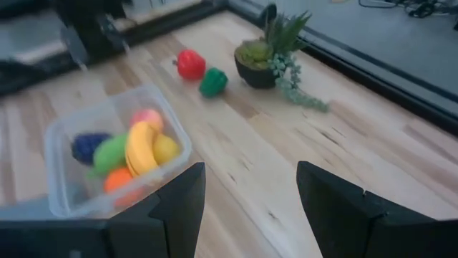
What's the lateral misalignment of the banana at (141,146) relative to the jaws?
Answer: left: 12.8 cm
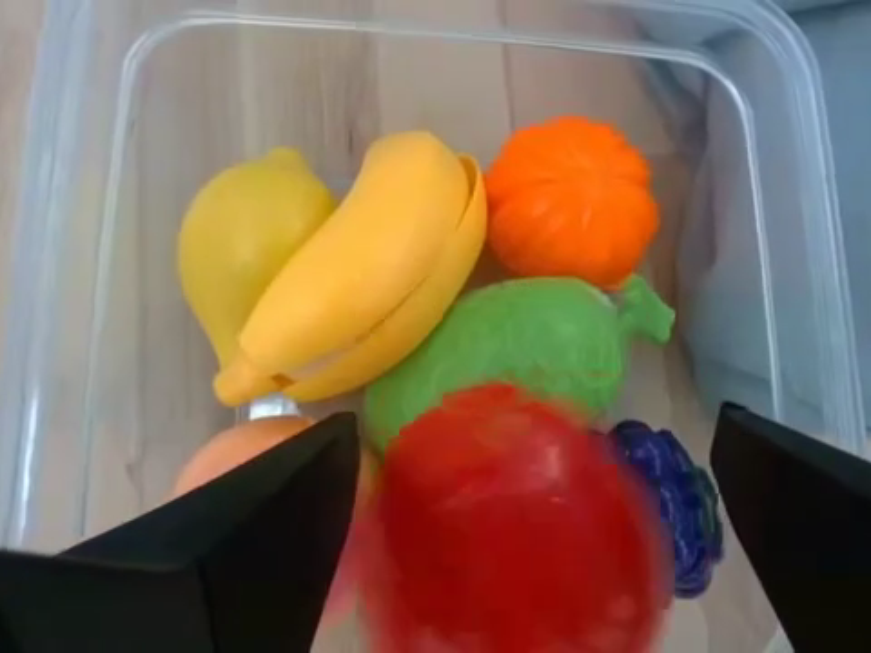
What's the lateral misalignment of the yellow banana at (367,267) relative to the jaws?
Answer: left: 3.3 cm
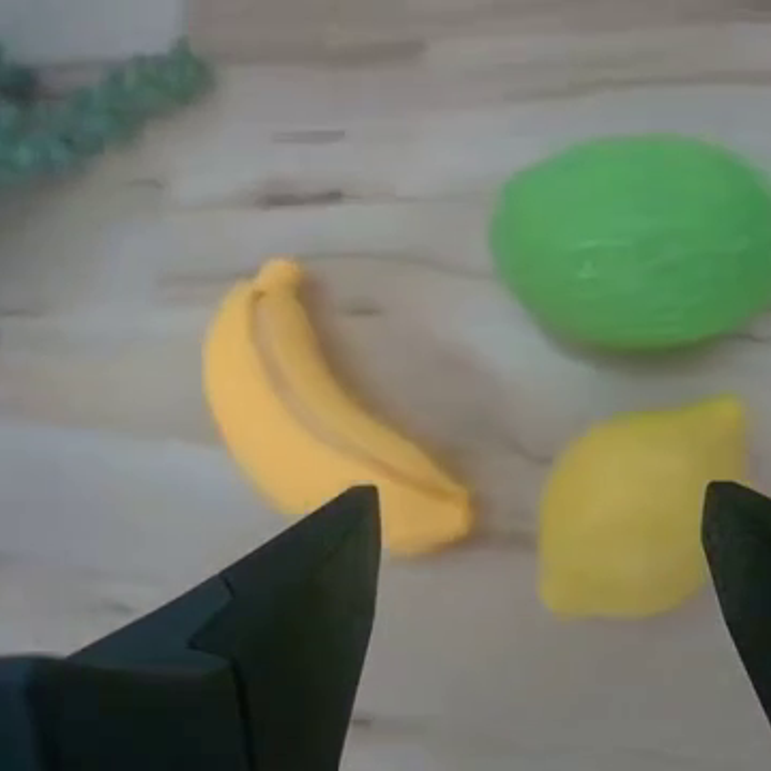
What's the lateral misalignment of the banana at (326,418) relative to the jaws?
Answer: left: 5.0 cm
